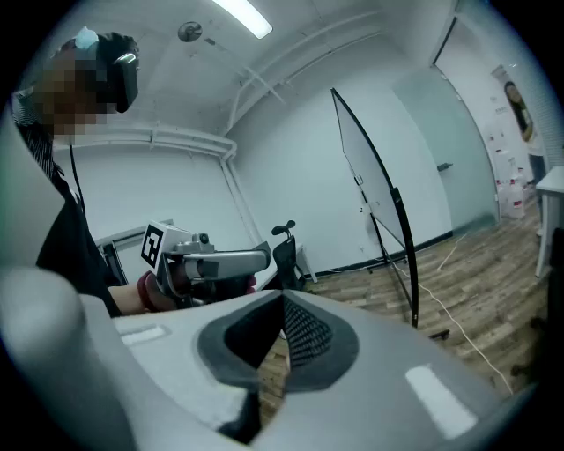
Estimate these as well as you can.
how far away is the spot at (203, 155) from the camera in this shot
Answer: ~1.99 metres
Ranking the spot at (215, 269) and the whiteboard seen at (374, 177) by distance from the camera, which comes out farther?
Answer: the whiteboard seen at (374, 177)
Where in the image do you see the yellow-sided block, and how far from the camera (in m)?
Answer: I don't see a yellow-sided block.
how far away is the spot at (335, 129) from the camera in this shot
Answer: ~1.65 metres
